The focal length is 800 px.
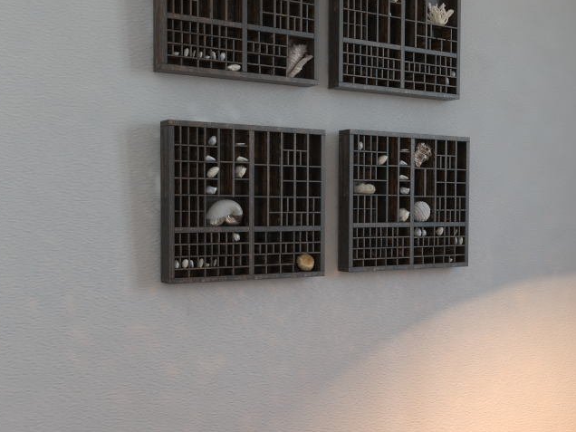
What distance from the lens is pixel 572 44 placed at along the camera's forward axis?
2.93 metres

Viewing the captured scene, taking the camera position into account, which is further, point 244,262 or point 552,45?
point 552,45

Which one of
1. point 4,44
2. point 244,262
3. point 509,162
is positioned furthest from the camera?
point 509,162

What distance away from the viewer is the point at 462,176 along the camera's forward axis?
2.56 metres

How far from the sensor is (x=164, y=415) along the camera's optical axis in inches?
81.9

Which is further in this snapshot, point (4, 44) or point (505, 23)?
point (505, 23)

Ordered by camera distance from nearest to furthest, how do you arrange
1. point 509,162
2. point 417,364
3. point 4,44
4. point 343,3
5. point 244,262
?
1. point 4,44
2. point 244,262
3. point 343,3
4. point 417,364
5. point 509,162

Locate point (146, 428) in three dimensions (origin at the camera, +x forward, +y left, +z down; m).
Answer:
(2.06, 0.36, 0.54)

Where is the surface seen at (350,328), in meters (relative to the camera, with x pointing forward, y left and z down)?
(2.38, -0.19, 0.34)

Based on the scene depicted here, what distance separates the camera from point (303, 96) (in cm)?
233

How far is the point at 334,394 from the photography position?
234cm

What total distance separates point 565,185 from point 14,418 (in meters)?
2.00

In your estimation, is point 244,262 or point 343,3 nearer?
point 244,262

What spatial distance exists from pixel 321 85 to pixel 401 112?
0.30 meters

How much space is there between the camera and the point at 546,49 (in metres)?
2.85

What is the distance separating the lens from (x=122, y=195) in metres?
2.05

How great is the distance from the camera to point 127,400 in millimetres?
2034

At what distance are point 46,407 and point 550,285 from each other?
1.76 metres

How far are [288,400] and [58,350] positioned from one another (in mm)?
665

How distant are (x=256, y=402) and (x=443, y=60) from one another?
1.21m

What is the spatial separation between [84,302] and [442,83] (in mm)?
1294

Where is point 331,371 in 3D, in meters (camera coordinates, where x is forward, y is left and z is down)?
(2.34, -0.13, 0.46)

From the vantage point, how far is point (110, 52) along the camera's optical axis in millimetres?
2049
